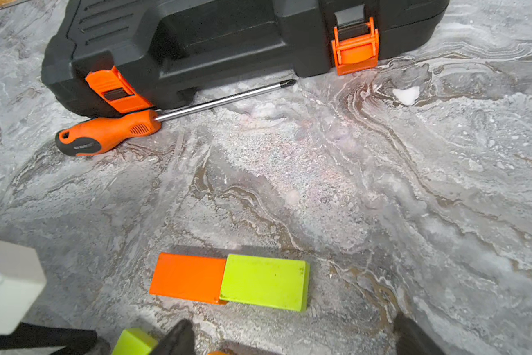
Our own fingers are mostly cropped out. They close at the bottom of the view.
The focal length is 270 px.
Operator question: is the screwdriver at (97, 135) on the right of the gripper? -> nope
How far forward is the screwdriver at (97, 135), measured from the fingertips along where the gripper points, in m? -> 0.203 meters
